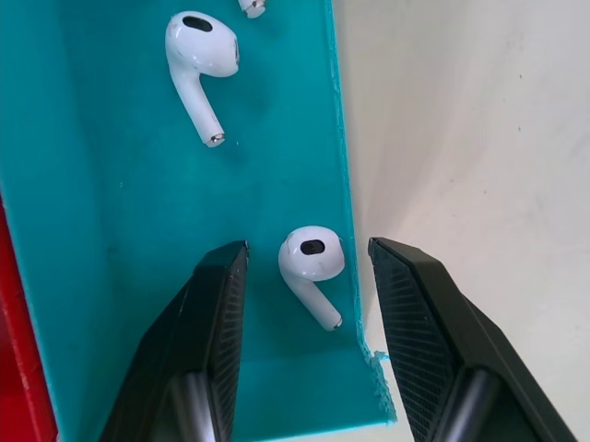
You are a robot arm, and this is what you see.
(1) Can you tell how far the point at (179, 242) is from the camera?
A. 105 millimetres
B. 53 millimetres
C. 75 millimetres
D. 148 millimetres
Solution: A
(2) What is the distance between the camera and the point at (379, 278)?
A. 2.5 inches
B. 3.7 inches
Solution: B
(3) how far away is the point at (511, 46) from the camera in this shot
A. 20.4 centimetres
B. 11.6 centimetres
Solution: B
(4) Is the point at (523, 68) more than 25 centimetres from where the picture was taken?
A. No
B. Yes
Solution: A
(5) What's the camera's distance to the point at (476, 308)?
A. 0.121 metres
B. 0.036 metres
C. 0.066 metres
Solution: C
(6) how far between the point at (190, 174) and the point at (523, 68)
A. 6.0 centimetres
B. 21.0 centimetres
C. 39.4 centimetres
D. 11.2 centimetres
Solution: D
